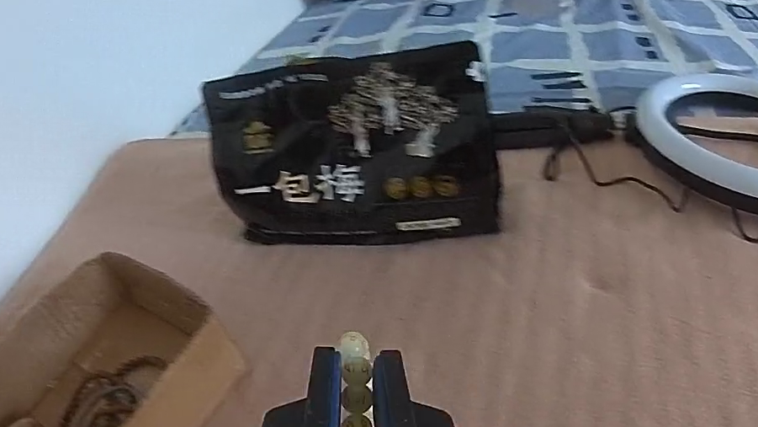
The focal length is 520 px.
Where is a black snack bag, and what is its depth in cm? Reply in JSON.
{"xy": [377, 148], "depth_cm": 40.0}
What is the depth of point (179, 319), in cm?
39.5
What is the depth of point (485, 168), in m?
0.37
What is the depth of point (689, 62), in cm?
56.8
